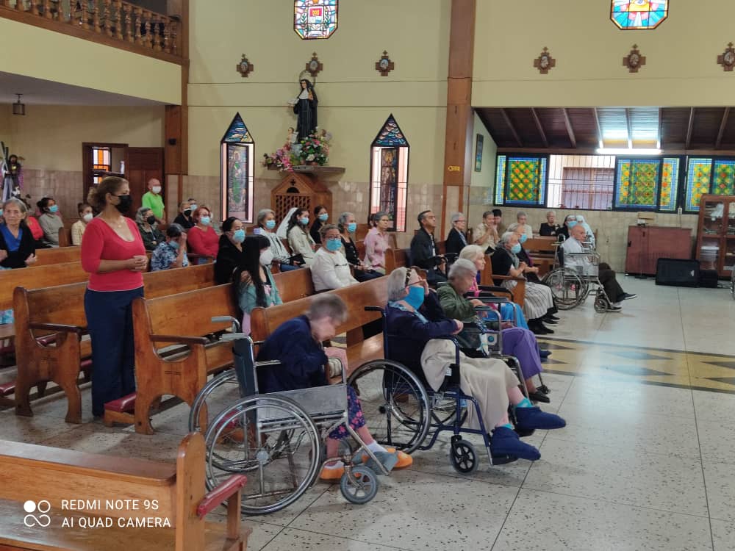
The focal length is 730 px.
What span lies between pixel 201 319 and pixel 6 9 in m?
7.36

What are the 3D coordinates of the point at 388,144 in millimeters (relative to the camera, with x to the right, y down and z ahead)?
(375, -2349, 13000)

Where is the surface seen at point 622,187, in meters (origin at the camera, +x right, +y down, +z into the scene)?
(5.06, -1.74, 14.41)

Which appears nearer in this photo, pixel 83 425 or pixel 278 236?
pixel 83 425

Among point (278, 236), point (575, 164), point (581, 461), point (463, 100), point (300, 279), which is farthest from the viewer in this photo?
point (575, 164)

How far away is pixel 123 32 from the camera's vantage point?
42.4 feet

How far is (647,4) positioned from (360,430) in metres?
10.4

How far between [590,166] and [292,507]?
12.6 metres

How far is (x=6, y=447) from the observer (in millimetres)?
2055

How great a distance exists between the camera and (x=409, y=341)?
417cm

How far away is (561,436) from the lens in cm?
462

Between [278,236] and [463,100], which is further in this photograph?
[463,100]

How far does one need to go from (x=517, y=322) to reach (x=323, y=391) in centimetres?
281

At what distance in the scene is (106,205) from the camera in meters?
4.41

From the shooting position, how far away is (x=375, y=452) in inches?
144

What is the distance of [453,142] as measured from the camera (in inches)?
489

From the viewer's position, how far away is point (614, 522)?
11.2ft

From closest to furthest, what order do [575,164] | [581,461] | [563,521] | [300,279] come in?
1. [563,521]
2. [581,461]
3. [300,279]
4. [575,164]

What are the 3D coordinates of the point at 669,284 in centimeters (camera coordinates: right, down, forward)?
(534, 16, 1284)

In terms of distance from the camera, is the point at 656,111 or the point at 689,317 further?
the point at 656,111

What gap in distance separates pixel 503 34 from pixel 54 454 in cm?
1159

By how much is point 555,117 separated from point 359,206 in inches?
156

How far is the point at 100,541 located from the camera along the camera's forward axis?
6.99ft
